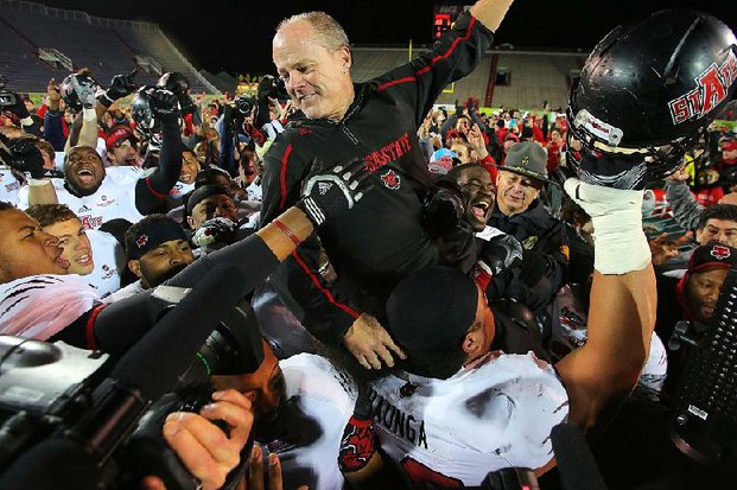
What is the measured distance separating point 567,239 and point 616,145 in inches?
114

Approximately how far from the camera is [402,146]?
228 cm

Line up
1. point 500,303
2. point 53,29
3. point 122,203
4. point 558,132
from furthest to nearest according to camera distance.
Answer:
point 53,29
point 558,132
point 122,203
point 500,303

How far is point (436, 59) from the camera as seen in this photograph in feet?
8.34

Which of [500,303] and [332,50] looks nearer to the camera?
[332,50]

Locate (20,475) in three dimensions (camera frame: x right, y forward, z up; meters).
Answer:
(-0.29, 0.39, -0.19)

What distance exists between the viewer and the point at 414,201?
2.27 meters

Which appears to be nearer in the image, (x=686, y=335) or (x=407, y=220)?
(x=686, y=335)

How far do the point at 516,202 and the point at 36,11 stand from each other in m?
37.1

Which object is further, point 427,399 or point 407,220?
point 407,220

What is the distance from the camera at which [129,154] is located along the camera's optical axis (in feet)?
18.8

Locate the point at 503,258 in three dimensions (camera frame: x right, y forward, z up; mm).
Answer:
(816, 2719, -77)

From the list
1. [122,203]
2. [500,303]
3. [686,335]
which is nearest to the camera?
[686,335]

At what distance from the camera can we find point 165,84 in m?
3.64

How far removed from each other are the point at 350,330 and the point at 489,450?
0.76 meters

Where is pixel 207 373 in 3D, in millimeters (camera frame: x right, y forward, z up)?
(-310, 885, -246)

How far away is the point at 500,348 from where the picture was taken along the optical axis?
186 cm

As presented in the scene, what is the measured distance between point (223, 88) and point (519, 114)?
86.9 ft

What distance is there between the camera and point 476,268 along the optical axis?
262 cm

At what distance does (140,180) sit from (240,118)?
3.72 meters

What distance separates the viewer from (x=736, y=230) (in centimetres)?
318

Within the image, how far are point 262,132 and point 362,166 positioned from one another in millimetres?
4962

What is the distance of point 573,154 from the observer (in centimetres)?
128
